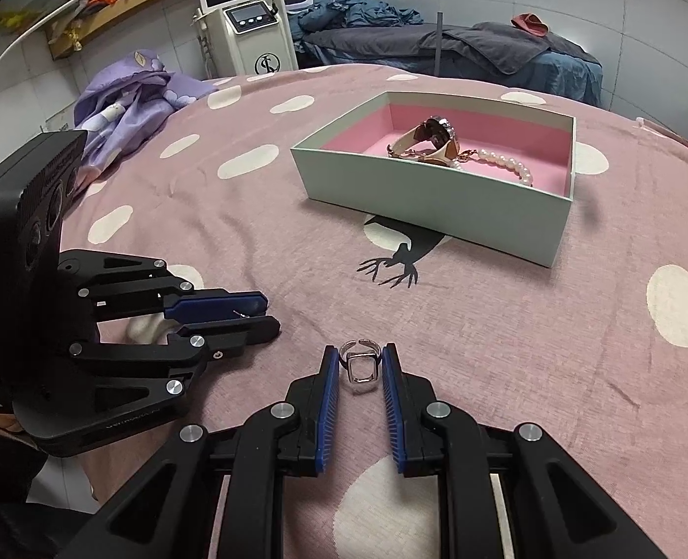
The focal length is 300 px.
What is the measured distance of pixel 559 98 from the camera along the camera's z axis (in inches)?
12.50

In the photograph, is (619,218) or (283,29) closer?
(619,218)

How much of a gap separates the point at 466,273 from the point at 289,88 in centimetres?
50.1

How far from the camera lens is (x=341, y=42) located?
1.204m

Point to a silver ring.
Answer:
(361,366)

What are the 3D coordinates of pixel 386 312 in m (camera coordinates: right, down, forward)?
(0.022, 0.017, 0.158)

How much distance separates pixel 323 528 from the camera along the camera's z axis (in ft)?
0.271

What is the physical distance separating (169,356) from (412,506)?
0.382ft

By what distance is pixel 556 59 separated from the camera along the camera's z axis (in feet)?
1.703

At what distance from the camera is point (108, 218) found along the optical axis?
0.296 m

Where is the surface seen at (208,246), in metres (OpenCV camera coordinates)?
(-0.107, -0.025, 0.221)

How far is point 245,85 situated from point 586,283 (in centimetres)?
63.8

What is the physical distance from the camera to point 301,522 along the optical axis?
0.287 feet

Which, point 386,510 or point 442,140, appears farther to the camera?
point 442,140

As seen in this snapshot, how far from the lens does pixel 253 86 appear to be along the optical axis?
49.9 centimetres

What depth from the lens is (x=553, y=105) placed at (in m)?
0.296

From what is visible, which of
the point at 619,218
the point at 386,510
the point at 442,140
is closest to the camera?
the point at 386,510

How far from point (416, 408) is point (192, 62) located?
2.104 meters
